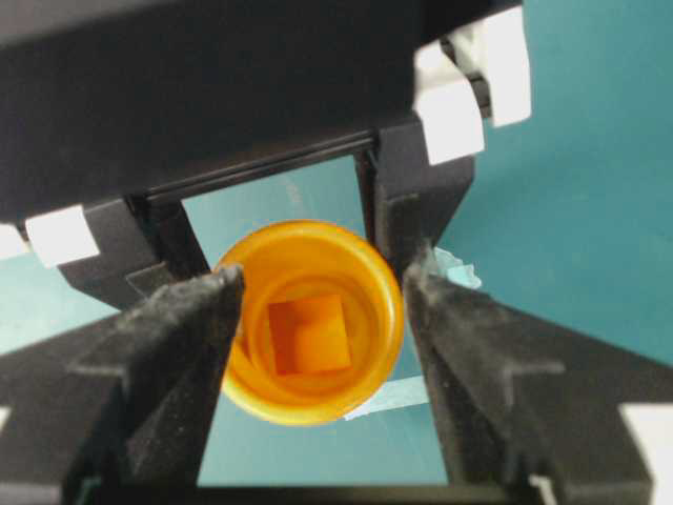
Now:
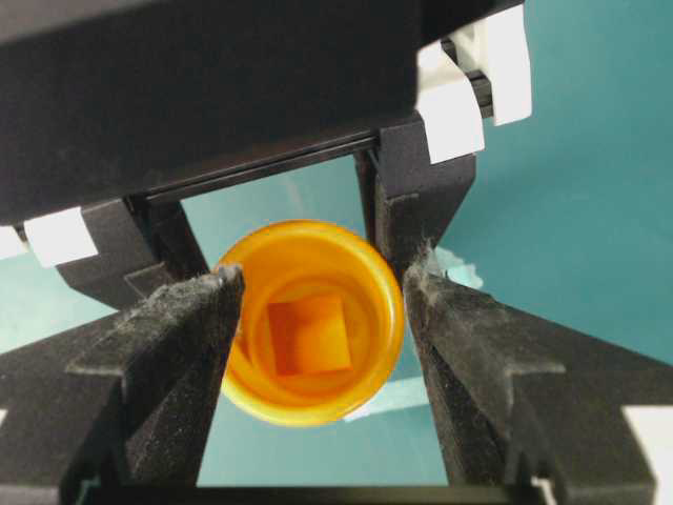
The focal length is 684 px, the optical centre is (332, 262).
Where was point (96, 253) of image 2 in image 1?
[96, 252]
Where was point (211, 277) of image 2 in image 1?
[212, 277]
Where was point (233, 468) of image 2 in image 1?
[234, 467]
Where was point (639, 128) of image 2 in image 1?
[638, 129]
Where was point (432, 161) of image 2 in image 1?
[431, 162]
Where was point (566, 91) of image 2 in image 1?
[565, 91]
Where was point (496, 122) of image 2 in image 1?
[495, 123]
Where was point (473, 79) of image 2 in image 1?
[472, 80]
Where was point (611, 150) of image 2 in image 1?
[610, 151]
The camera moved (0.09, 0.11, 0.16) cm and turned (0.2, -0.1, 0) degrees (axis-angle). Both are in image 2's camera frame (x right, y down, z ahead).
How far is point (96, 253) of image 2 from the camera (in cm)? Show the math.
Match in image 1: (96, 252)
Lens distortion: small
Without the rotation = (96, 252) rotated by (-0.2, 0.1, 0) degrees = (97, 254)
Disparity in x = 97 − 96 = 1 px, too small to triangulate
Depth ≈ 17.0 cm
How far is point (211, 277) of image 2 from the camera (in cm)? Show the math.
Match in image 1: (212, 277)
Lens distortion: small
Without the rotation = (212, 277) rotated by (-0.2, 0.1, 0) degrees = (213, 279)
Disparity in x = 213 − 211 = 2 px, too small to triangulate
Depth ≈ 14.7 cm
